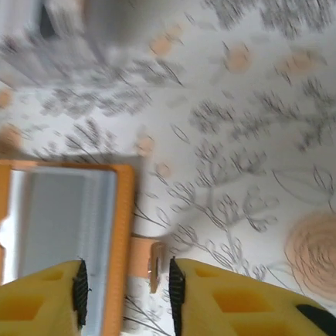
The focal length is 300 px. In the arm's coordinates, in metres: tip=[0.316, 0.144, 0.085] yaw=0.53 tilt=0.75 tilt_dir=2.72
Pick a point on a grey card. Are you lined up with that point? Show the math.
Grey card: at (61, 220)
Where the gripper would land, going straight down: (197, 243)
Offset right in the picture ≈ -0.083 m
Offset up in the picture ≈ 0.012 m
Picture right, in the arm's axes = (cos(yaw), sin(yaw)) = (cos(0.53), sin(0.53)) = (0.863, 0.506)
Picture up, in the arm's axes = (-sin(yaw), cos(yaw)) = (-0.506, 0.863)
Move = offset right × picture right + offset up × picture up = -0.083 × (0.863, 0.506) + 0.012 × (-0.506, 0.863) = (-0.078, -0.032) m
Target = tip + move = (0.316, 0.144) + (-0.078, -0.032) = (0.238, 0.112) m
Distance to move = √((-0.078)² + (-0.032)²) = 0.084 m
Lined up (within 0.02 m)? 0.084 ≥ 0.02, so no
